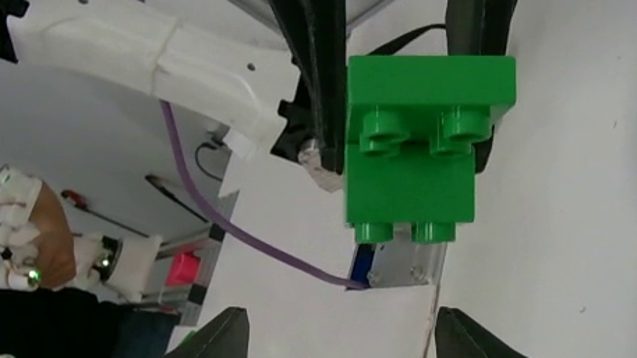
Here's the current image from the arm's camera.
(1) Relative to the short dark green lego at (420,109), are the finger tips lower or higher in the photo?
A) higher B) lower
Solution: B
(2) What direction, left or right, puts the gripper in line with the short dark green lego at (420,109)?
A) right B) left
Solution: A
